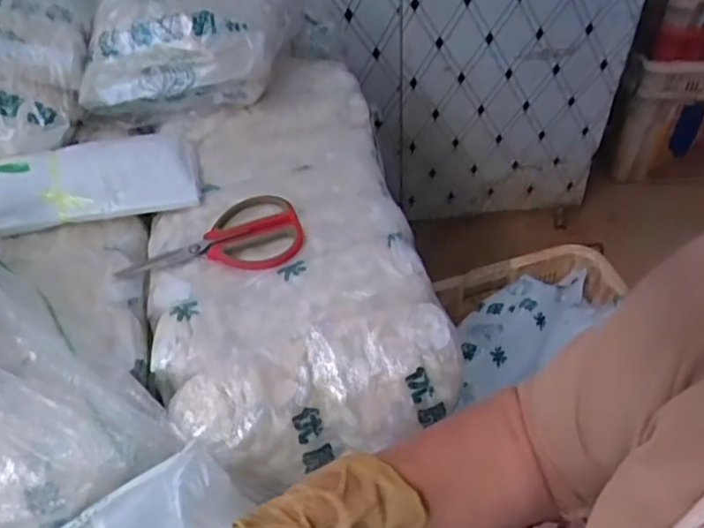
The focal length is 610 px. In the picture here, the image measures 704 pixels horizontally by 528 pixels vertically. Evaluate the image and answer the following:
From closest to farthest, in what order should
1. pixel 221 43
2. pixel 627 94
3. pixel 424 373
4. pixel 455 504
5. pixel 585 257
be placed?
pixel 455 504 → pixel 424 373 → pixel 221 43 → pixel 585 257 → pixel 627 94

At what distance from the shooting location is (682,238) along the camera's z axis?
1785 mm

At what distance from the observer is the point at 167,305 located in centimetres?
58.2

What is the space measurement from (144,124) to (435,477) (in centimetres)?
55.5

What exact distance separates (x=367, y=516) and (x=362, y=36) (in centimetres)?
116.1

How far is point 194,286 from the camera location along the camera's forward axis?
0.579m

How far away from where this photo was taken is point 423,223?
1.666 meters

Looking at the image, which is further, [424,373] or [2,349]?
[424,373]

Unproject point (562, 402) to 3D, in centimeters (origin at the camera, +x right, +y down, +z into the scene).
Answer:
(11.8, 7.7, 34.1)

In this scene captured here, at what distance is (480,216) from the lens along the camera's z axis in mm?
1683

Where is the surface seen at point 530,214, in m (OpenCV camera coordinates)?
(0.497, -0.139, 1.701)

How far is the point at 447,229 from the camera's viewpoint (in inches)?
66.26

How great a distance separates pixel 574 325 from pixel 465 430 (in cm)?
71.1

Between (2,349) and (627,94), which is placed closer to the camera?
(2,349)

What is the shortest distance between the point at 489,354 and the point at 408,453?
594 millimetres

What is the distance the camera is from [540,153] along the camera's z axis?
5.140 ft

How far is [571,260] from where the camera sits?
119.3cm

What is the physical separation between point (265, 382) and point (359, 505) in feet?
0.663

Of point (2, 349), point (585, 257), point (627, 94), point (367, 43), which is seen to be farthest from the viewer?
point (627, 94)

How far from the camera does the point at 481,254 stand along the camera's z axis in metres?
1.724

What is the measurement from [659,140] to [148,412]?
1.521 metres

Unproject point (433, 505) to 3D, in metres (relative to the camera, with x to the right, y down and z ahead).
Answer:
(0.047, 0.141, 0.356)

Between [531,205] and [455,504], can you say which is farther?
[531,205]
